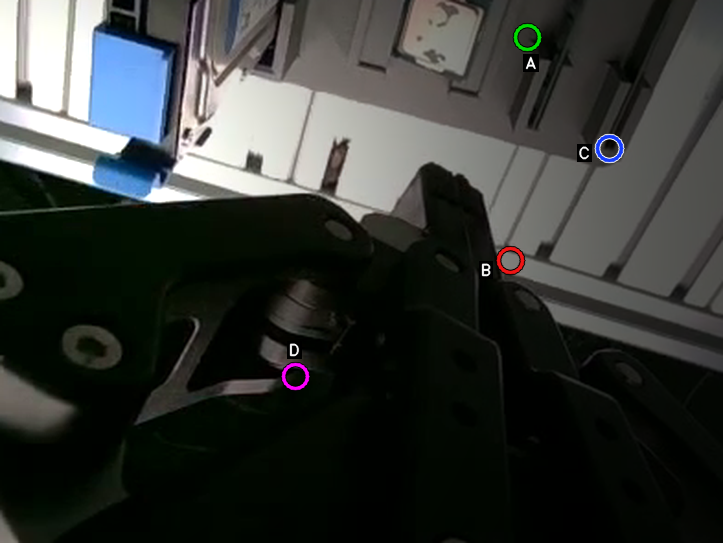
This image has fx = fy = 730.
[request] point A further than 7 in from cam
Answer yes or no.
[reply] Yes.
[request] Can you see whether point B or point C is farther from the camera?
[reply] Point B is the farther one.
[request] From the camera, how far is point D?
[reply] 4.4 in or so.
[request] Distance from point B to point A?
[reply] Roughly 4.8 in in a straight line.
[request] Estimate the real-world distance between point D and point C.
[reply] 9.9 in or so.
